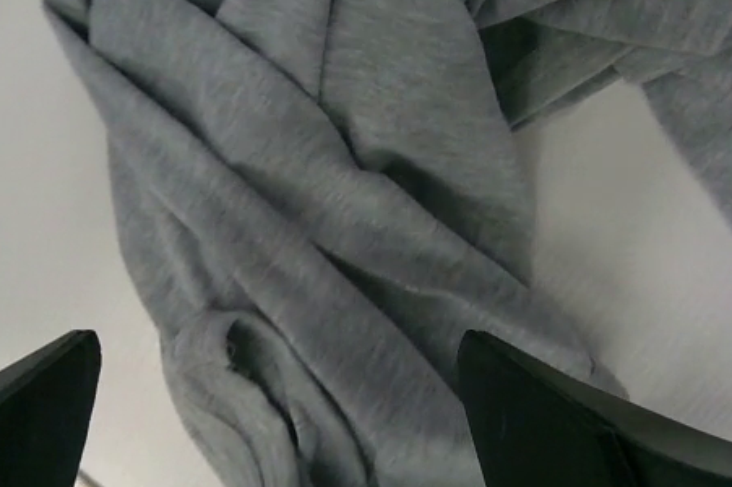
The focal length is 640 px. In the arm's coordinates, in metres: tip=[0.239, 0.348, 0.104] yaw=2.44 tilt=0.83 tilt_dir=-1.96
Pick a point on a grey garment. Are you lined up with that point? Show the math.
Grey garment: at (312, 51)
Spot straight below the gripper: (335, 311)
Gap right in the image ≈ -0.006 m
Gap up in the image ≈ 0.080 m
Image right, in the arm's axes = (cos(yaw), sin(yaw)) = (cos(2.44), sin(2.44)) = (-0.764, 0.645)
Image up, in the arm's axes = (-sin(yaw), cos(yaw)) = (-0.645, -0.764)
Move = gap right × image right + gap up × image up = -0.006 × (-0.764, 0.645) + 0.080 × (-0.645, -0.764) = (-0.047, -0.065) m
New position = tip + move = (0.239, 0.348) + (-0.047, -0.065) = (0.192, 0.283) m
Length of the move = √((-0.047)² + (-0.065)²) = 0.080 m
Lined up (within 0.02 m)? 0.080 ≥ 0.02, so no
